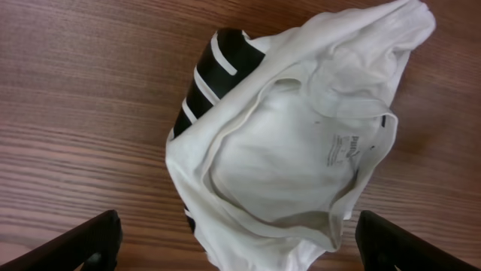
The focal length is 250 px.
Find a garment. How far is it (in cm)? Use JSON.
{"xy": [282, 135], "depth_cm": 19.4}
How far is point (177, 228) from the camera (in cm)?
26.7
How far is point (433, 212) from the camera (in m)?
0.33
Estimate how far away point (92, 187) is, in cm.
23.7
